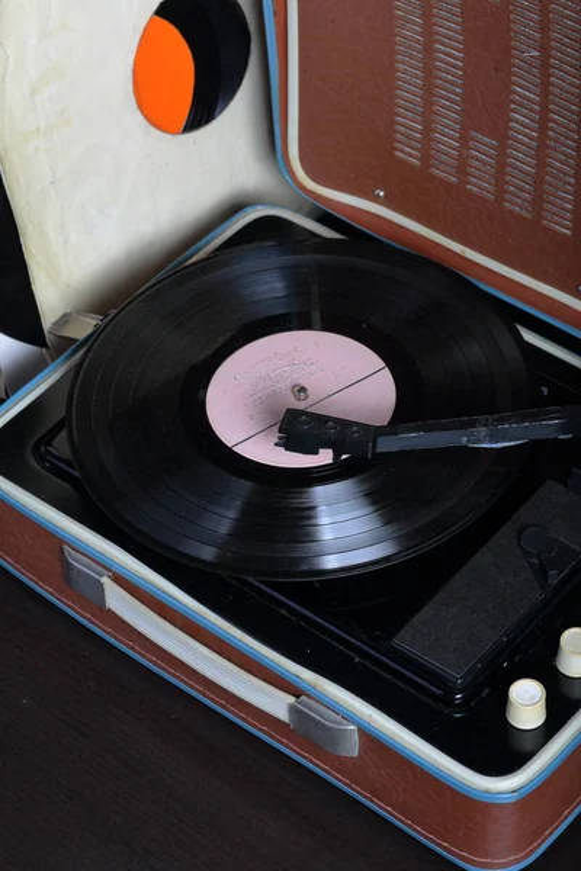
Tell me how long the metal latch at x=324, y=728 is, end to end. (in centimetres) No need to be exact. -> around 4 cm
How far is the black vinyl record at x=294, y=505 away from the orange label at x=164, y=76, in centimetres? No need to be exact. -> around 29 cm
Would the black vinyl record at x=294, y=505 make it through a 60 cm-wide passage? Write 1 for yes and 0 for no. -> 1
